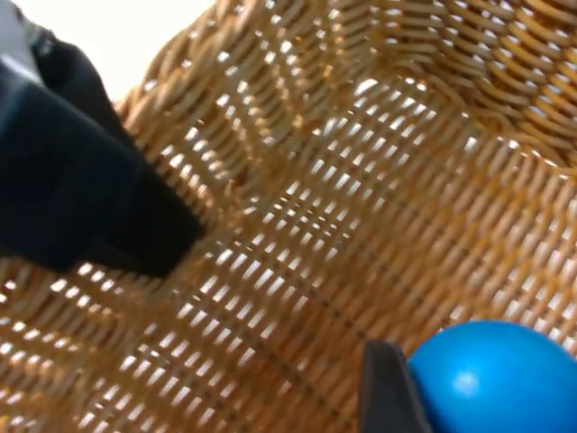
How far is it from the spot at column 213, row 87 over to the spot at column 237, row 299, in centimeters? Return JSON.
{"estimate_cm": 9.0}
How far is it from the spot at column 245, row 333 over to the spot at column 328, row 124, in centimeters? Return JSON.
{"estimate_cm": 10.3}
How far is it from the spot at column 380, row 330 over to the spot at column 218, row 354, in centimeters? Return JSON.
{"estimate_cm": 6.8}
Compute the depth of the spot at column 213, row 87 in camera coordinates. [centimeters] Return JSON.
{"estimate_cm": 19.9}
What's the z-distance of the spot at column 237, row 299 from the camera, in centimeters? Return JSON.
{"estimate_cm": 23.6}
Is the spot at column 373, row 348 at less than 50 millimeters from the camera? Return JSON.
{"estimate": false}
